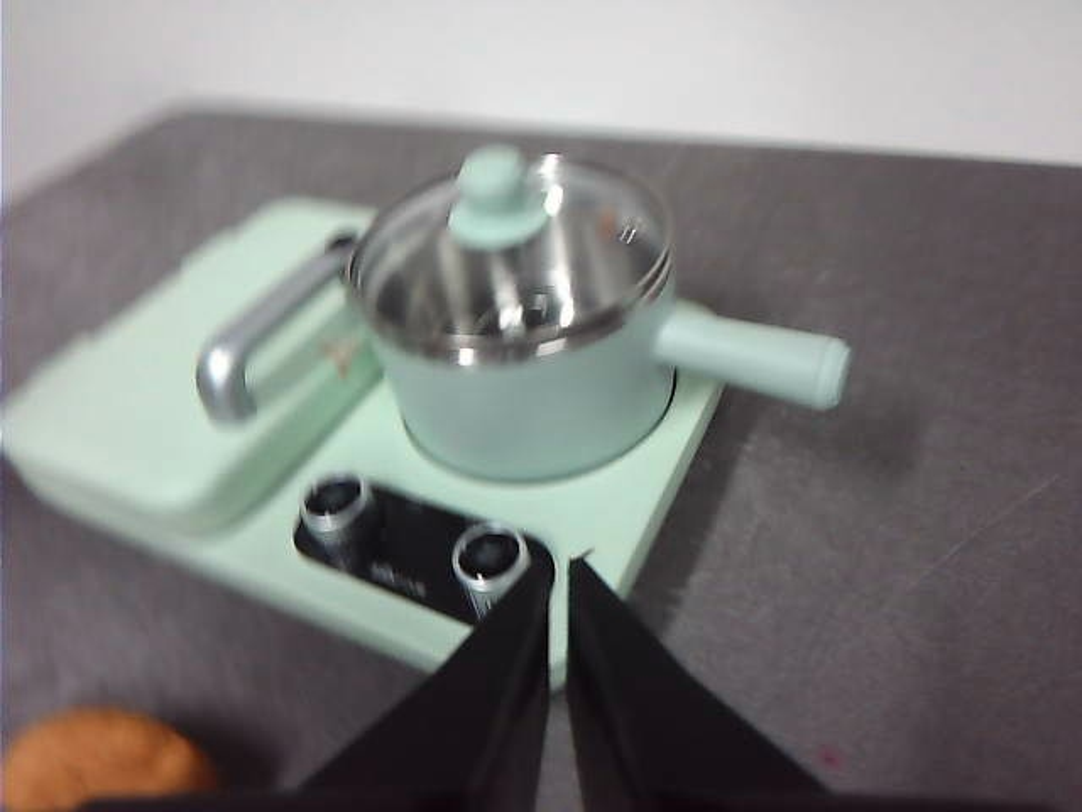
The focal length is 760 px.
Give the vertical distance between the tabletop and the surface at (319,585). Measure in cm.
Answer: 5.6 cm.
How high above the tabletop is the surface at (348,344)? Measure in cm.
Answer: 8.5 cm.
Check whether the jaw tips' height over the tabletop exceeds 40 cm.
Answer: No.
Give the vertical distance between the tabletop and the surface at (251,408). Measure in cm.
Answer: 9.5 cm.
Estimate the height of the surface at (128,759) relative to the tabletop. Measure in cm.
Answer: 4.4 cm.
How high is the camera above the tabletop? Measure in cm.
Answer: 34.1 cm.
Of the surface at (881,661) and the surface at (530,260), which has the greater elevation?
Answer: The surface at (530,260).
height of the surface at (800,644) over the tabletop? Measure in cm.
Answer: 0.0 cm.
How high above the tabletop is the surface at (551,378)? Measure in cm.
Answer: 12.1 cm.
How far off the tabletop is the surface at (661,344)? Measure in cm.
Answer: 11.1 cm.
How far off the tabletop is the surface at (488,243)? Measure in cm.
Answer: 15.7 cm.
